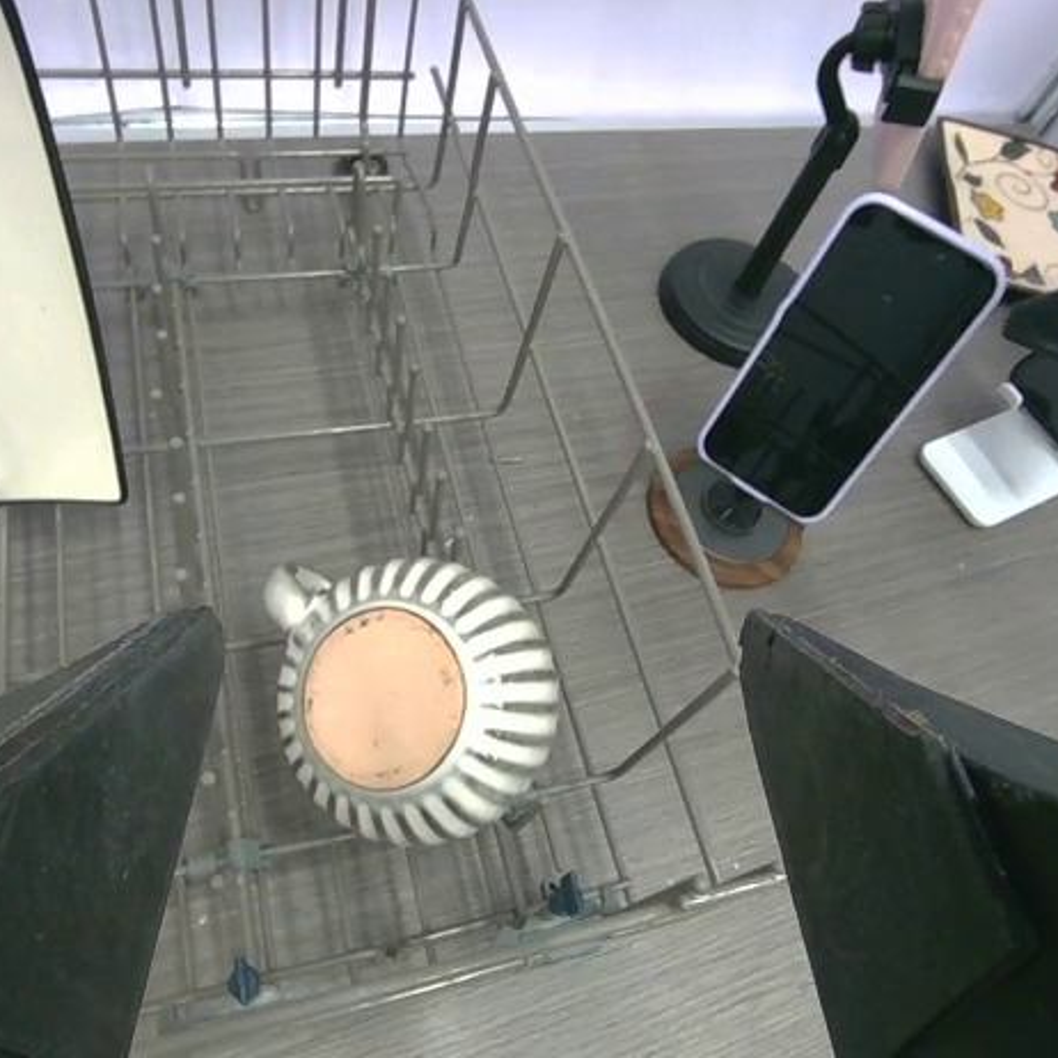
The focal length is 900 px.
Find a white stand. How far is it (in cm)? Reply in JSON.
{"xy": [997, 468], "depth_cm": 58.2}
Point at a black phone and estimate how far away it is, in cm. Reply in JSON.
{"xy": [896, 289], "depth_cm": 38.8}
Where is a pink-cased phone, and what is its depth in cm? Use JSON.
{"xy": [896, 143], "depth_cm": 45.9}
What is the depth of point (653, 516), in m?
0.505
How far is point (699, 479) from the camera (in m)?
0.519
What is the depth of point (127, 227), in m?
0.534
